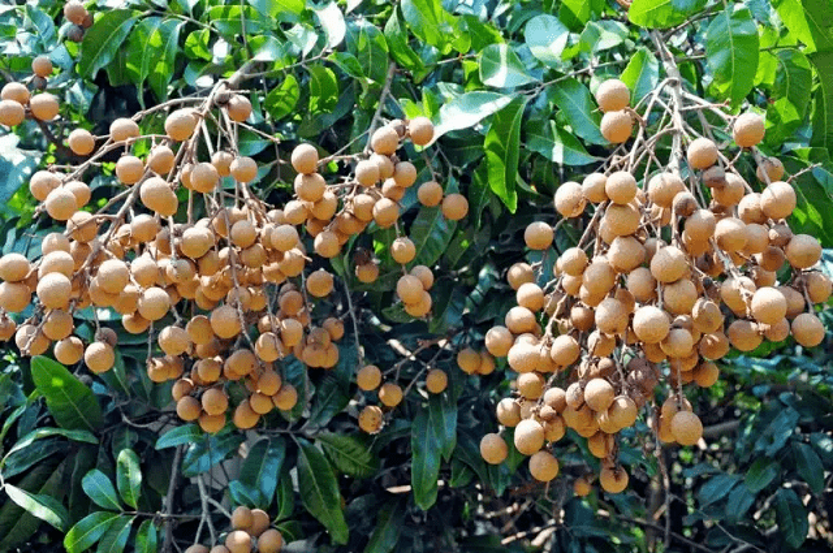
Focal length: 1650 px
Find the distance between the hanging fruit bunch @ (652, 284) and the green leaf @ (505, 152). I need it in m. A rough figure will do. Estimated: 0.25 m.
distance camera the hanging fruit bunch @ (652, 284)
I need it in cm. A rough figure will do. About 110 cm.
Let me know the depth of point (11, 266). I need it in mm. Point (11, 266) sits about 1173 mm away.
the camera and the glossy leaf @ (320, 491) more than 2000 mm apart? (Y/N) N
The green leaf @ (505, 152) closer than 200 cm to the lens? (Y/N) Y
